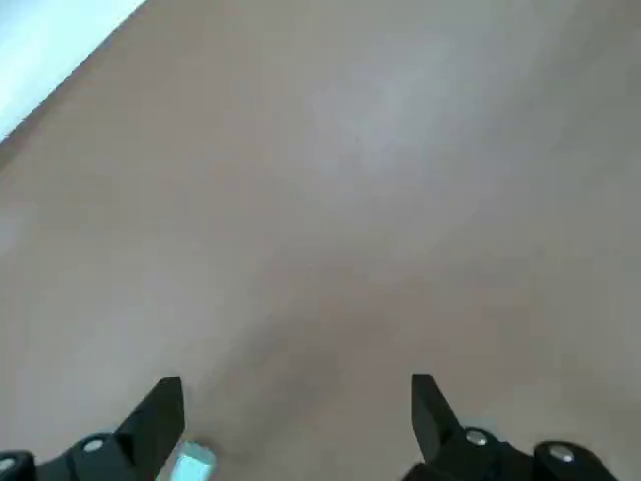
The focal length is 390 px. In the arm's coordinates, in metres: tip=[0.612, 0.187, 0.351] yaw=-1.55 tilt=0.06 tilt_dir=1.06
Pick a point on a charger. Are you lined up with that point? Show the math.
Charger: pixel (191, 462)
Spot straight below the gripper: (329, 261)
Error right in the picture ≈ -0.181 m
Error up in the picture ≈ -0.260 m
Picture right, in the arm's axes = (cos(yaw), sin(yaw)) = (cos(-1.55), sin(-1.55)) = (0.021, -1.000)
Picture up, in the arm's axes = (-sin(yaw), cos(yaw)) = (1.000, 0.021)
Move = error right × picture right + error up × picture up = -0.181 × (0.021, -1.000) + (-0.260) × (1.000, 0.021) = (-0.264, 0.176) m
Goal = tip + move = (0.612, 0.187) + (-0.264, 0.176) = (0.348, 0.363) m
Length of the move = √((-0.264)² + 0.176²) = 0.317 m
Lined up (within 0.02 m)? 0.317 ≥ 0.02, so no
